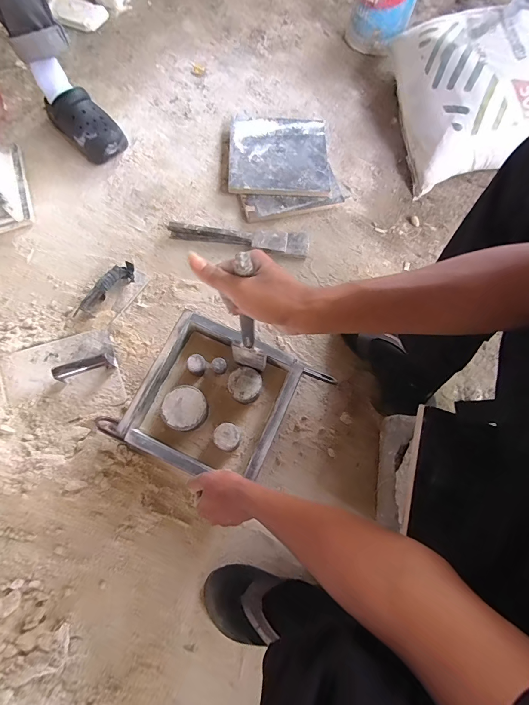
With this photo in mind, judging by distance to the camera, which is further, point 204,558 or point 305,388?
point 305,388

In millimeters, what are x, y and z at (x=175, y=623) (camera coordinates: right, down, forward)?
(-149, 454, 559)

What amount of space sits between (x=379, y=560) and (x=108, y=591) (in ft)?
1.711

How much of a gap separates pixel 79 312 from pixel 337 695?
699 mm

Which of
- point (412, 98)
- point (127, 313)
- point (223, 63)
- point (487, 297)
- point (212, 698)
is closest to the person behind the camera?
point (487, 297)

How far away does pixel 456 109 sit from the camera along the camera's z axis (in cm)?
73.3

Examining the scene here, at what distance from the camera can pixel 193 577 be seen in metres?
0.581

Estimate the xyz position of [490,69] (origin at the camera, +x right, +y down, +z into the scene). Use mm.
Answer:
(476, -598, 706)

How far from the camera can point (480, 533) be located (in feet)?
1.415

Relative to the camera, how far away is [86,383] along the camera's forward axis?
661 millimetres

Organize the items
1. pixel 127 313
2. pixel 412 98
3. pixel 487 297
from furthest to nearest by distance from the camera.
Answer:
pixel 412 98 → pixel 127 313 → pixel 487 297

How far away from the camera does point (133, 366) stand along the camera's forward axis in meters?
0.692

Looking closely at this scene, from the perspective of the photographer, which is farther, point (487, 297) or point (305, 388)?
point (305, 388)

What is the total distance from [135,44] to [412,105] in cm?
80.0

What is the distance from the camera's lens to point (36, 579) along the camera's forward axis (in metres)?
0.576

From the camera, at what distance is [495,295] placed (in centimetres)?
31.4

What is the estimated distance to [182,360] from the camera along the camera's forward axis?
2.010 ft

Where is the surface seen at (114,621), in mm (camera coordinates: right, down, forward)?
(-251, 451, 559)

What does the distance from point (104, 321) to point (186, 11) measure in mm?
1023

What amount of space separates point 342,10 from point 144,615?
165.7 centimetres

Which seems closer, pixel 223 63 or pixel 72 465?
pixel 72 465

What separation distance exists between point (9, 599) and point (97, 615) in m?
0.148

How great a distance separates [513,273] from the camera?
301 millimetres
